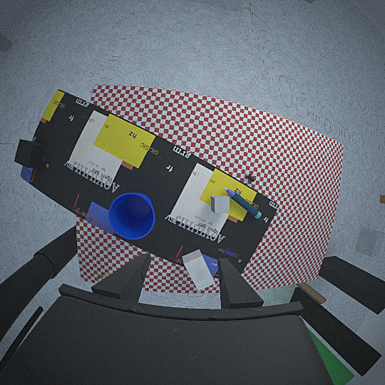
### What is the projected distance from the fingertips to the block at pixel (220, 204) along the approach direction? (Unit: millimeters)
For the fingertips to be even with the block at pixel (220, 204), the arm must advance 285 mm.

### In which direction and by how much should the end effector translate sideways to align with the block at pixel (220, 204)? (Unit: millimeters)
Compared with the fingertips, the block at pixel (220, 204) sits off to the side by 54 mm to the right.

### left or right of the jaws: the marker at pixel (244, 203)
Horizontally, the marker at pixel (244, 203) is offset from the gripper to the right.

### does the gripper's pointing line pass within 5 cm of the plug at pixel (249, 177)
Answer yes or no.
no

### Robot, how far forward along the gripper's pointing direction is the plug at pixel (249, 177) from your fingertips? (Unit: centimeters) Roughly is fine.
Moving straight along its axis, the tool tip reaches the level of the plug at pixel (249, 177) after 33 cm.

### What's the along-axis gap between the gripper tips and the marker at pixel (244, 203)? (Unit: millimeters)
In the pointing direction, the distance still to close between the jaws and the marker at pixel (244, 203) is 314 mm.

